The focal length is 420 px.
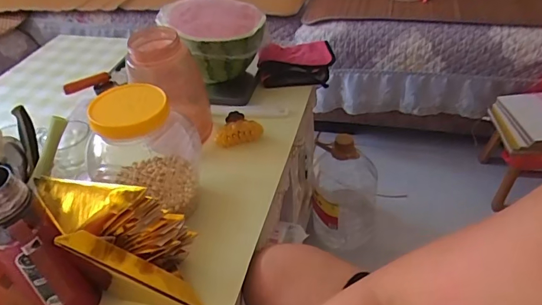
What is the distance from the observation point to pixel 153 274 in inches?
19.76

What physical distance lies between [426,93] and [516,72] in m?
0.240

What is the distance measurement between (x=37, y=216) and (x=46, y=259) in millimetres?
46

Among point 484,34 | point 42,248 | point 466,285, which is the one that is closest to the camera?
point 466,285

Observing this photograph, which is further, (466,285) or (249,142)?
(249,142)

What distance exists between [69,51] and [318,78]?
0.665 m

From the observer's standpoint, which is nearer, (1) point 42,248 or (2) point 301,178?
(1) point 42,248

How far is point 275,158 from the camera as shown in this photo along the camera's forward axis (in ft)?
2.327

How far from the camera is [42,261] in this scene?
430mm

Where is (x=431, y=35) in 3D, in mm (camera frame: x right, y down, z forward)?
(446, -327, 1149)

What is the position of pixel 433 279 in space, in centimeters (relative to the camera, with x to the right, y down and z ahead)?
(12.8, 10.0, 33.0)

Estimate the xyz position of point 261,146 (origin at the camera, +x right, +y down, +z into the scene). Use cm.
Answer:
(-1.6, -1.1, 73.2)

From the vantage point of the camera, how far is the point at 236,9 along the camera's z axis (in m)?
0.813

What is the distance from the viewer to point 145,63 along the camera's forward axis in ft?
2.035

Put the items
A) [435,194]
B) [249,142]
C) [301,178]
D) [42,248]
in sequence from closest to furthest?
[42,248], [249,142], [301,178], [435,194]

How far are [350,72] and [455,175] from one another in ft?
1.531

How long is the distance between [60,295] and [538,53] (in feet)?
4.064

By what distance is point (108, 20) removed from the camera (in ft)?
4.703

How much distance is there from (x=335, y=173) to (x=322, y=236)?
0.176 metres

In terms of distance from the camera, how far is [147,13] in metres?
1.379

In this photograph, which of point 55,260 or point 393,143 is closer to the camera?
point 55,260

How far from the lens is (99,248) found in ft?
1.549

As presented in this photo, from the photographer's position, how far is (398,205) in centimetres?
126.7
